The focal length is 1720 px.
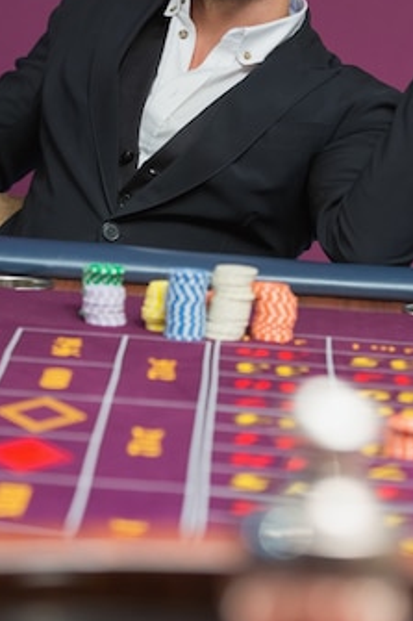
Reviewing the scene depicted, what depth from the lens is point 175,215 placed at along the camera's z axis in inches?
107

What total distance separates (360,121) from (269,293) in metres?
0.98

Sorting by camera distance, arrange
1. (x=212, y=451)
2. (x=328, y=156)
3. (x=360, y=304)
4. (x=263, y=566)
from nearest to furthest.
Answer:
(x=263, y=566) → (x=212, y=451) → (x=360, y=304) → (x=328, y=156)

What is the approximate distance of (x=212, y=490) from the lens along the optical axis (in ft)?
4.07

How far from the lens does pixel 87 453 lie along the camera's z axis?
131cm

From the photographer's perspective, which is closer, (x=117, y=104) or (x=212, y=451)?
(x=212, y=451)

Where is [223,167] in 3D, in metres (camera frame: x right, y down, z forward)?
(0.03, -0.22, 2.68)

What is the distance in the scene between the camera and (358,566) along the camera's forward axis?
526 millimetres

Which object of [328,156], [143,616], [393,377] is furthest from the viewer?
[328,156]

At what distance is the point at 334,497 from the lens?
54cm

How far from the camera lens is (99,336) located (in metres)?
1.74

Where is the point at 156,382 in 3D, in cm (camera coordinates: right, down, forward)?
(-4, 7, 156)

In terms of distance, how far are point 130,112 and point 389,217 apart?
0.53 meters

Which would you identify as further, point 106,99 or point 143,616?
point 106,99

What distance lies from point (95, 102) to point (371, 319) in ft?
3.33

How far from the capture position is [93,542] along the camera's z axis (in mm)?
872

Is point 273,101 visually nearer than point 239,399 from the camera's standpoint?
No

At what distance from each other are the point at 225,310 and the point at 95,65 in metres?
1.16

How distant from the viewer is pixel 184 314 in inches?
68.4

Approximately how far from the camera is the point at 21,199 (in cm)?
294

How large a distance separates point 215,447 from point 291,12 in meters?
1.69

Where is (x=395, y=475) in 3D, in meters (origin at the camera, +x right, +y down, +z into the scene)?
(0.14, 0.13, 1.32)

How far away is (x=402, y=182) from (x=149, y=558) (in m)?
1.71
